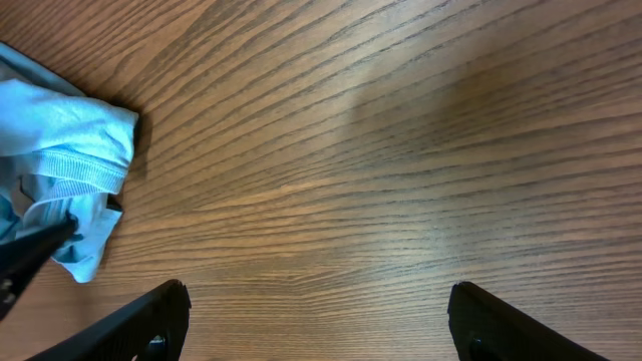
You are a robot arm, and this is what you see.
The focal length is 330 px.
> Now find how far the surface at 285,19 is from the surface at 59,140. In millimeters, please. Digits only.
179
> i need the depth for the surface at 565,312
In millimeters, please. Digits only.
195
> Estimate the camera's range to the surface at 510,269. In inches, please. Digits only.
7.7
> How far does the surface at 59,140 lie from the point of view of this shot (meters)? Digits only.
0.224
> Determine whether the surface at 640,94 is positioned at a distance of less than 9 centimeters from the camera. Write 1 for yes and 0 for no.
0
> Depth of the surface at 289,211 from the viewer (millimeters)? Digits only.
231
